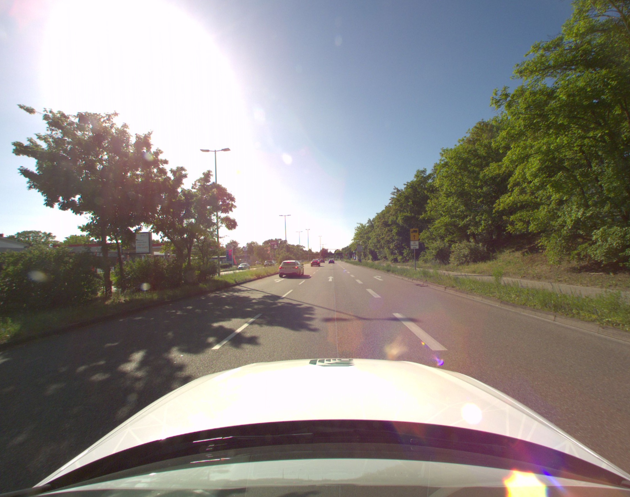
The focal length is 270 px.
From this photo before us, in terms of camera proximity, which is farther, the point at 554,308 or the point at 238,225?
the point at 238,225

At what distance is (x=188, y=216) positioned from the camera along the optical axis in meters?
15.2

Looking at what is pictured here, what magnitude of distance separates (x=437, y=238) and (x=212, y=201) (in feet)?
68.2

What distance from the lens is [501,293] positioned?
8568 millimetres

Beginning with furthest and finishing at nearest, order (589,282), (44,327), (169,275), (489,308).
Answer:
(169,275) > (589,282) > (489,308) > (44,327)

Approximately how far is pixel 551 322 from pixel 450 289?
5.81 m

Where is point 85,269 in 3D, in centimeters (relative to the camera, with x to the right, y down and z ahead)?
(-717, 66, 883)

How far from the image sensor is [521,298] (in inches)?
292

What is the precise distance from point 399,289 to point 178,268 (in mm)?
11054

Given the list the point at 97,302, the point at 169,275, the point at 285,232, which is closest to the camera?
the point at 97,302

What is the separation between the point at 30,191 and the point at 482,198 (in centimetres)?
2351

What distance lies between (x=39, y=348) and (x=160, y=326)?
2.02 metres

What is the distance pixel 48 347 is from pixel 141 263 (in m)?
7.85

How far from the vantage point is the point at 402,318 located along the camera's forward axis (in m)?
6.76

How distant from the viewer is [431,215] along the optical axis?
27.7 meters

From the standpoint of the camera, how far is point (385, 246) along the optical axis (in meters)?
45.9

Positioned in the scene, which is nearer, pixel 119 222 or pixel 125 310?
pixel 125 310

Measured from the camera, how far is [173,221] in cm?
1525

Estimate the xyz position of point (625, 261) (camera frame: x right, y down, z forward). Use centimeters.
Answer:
(1072, 45, 873)

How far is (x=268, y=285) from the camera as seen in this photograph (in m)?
16.2

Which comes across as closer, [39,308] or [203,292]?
[39,308]

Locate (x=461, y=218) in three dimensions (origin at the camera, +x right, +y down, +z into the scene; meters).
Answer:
(13.91, -2.80, 24.82)

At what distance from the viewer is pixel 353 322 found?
20.9 feet
